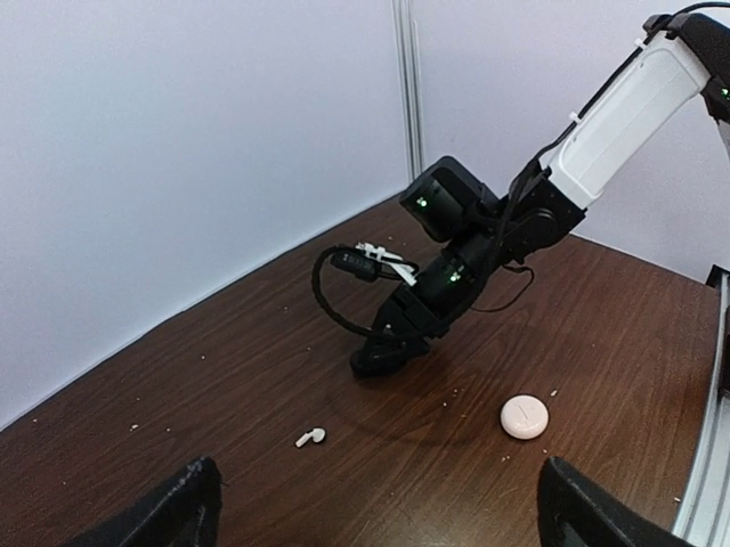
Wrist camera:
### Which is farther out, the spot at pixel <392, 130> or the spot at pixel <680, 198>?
the spot at pixel <392, 130>

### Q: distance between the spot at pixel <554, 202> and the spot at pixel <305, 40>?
22.1 inches

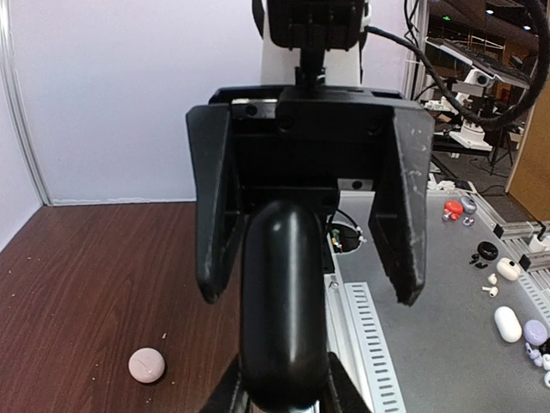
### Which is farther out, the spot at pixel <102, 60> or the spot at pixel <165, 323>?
the spot at pixel <102, 60>

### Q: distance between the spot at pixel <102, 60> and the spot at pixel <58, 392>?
25.9 inches

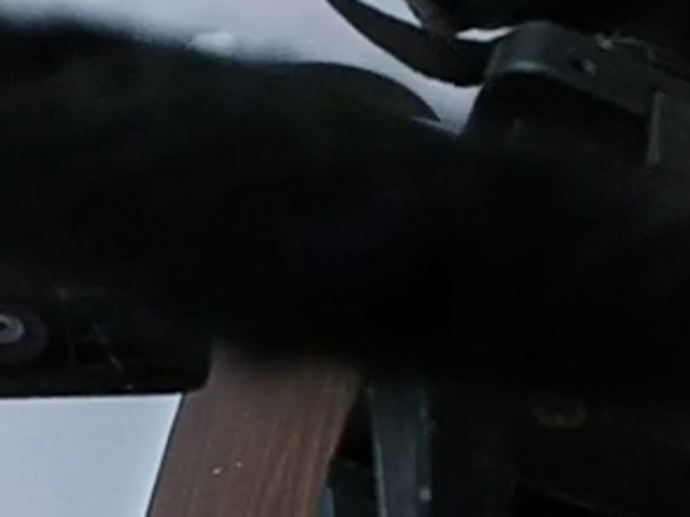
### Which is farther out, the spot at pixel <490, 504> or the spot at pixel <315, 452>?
the spot at pixel <315, 452>

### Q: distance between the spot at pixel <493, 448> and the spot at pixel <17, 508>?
29.0 inches

